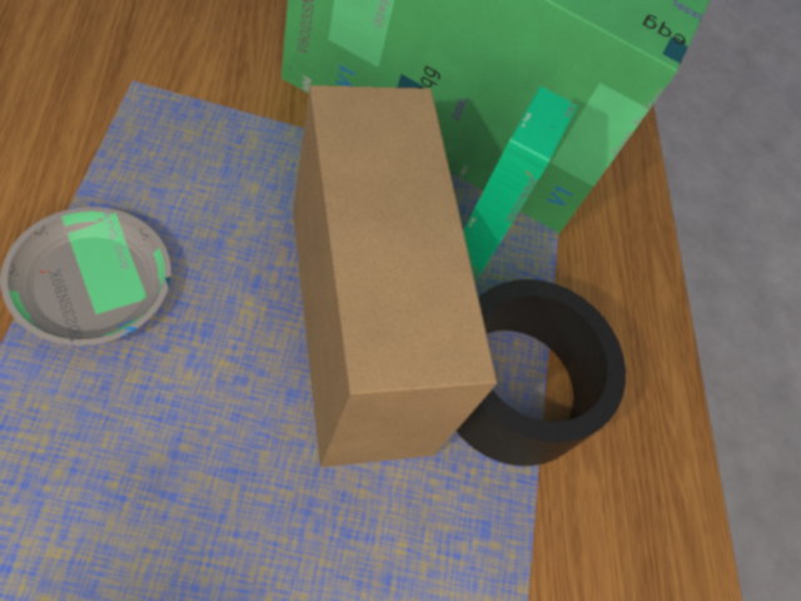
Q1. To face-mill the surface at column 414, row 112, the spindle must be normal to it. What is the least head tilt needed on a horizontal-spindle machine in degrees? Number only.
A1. 90

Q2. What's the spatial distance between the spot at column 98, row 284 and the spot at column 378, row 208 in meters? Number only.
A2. 0.182

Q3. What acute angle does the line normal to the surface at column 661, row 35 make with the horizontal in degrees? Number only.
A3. 90

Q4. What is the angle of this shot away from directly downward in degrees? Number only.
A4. 30

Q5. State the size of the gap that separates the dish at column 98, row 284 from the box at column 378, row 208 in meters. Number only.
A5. 0.075

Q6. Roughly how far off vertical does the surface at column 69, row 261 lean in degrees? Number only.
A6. 90

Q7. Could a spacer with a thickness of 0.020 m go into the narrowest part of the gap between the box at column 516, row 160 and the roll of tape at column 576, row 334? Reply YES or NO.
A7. NO

